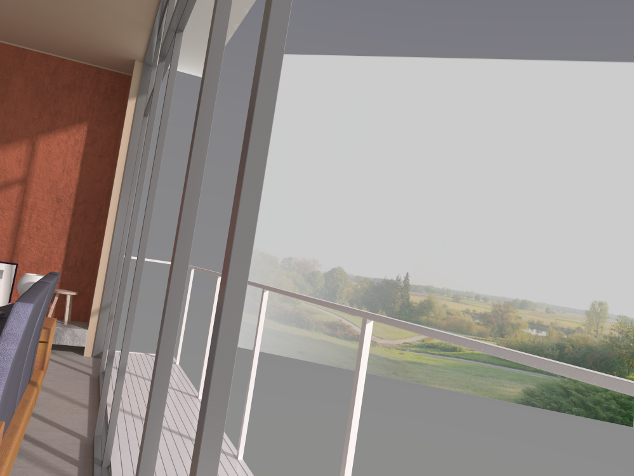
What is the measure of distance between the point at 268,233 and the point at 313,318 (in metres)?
4.07

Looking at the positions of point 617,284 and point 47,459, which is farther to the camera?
point 617,284

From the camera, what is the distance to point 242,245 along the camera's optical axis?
38.0 inches

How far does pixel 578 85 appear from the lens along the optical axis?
20.6 meters

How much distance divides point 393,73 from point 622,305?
12.2 meters

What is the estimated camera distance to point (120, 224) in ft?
19.4

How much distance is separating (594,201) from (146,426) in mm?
21444

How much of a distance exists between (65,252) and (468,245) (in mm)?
17175

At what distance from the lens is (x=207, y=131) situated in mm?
1367

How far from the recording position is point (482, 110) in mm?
21577

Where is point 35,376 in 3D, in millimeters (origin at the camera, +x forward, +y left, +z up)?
(3492, 1742, -859)

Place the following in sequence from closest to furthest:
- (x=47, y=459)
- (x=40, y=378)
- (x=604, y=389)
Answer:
(x=47, y=459) → (x=40, y=378) → (x=604, y=389)

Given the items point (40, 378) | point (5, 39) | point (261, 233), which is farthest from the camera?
point (261, 233)

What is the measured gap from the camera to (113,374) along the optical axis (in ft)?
16.0

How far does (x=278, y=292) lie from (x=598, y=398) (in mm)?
19786

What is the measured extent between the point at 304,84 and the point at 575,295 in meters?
13.6

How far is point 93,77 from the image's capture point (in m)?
6.39

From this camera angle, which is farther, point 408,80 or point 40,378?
point 408,80

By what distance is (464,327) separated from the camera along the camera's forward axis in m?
20.9

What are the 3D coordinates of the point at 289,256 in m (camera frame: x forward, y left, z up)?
(23.33, 1.16, -0.78)

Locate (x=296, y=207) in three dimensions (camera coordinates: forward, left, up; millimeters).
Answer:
(23481, 873, 1258)

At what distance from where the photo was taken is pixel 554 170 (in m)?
20.6

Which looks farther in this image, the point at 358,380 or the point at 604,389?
the point at 604,389
